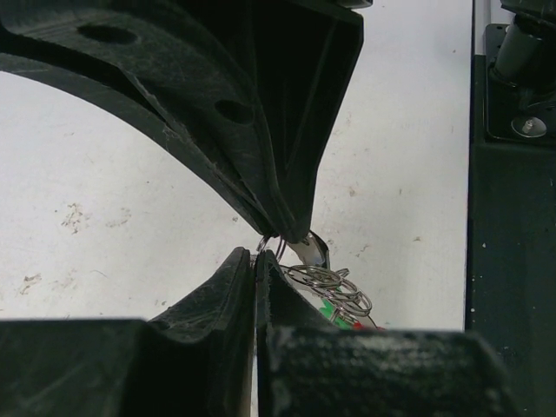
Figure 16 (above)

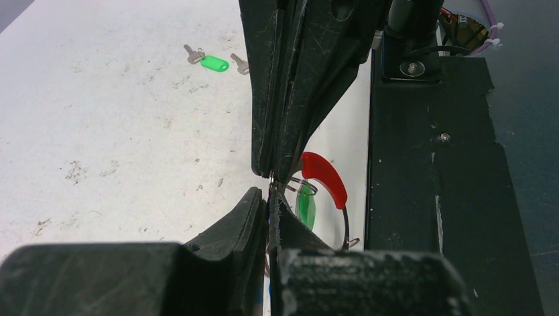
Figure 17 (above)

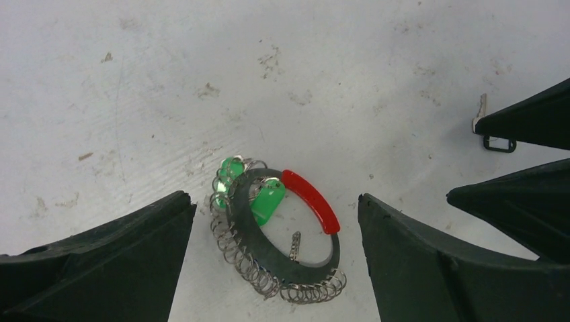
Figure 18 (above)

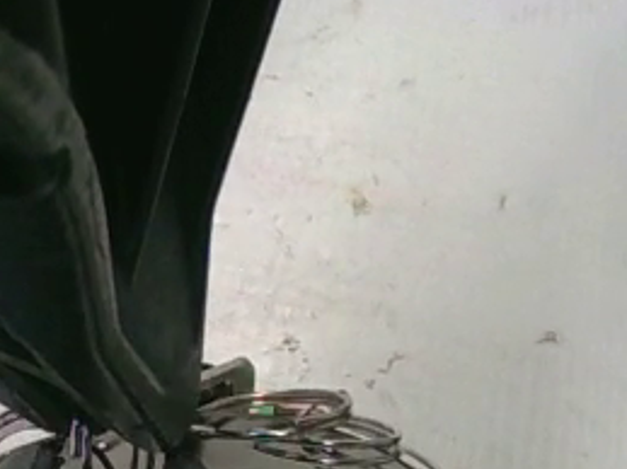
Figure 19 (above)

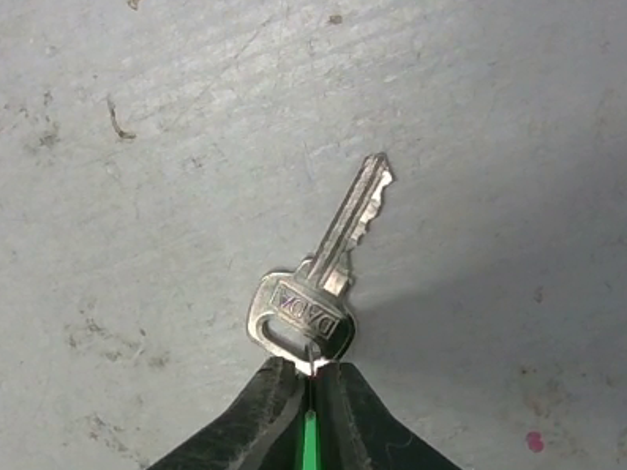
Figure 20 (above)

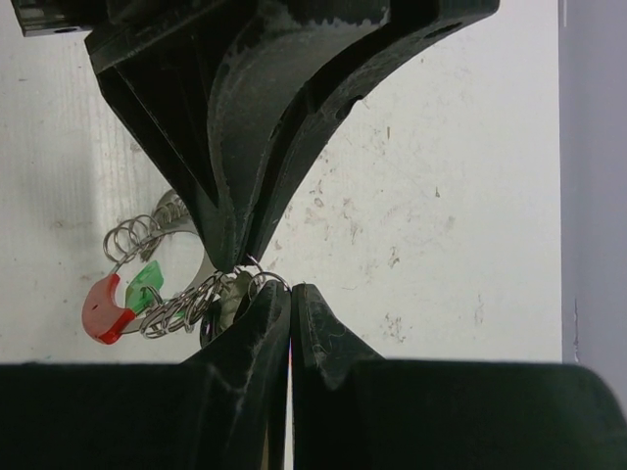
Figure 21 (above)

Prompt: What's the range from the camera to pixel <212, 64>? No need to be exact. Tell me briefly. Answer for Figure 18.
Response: 285 mm.

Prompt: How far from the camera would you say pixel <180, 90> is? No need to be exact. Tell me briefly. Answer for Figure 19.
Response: Maybe 91 mm.

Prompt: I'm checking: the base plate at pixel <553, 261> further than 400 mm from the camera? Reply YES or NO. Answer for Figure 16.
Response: NO.

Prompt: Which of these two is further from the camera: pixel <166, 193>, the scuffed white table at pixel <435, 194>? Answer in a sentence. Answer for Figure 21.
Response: The more distant is the scuffed white table at pixel <435, 194>.

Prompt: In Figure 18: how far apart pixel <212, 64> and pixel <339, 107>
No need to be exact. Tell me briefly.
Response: Approximately 136 mm.

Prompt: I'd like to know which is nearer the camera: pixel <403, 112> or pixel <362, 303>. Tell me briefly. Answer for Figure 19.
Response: Looks like pixel <362, 303>.

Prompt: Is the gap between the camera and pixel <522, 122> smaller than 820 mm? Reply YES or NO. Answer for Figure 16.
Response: YES.

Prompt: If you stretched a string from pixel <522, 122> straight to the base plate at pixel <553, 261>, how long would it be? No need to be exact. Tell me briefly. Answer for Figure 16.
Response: Around 148 mm, point to point.

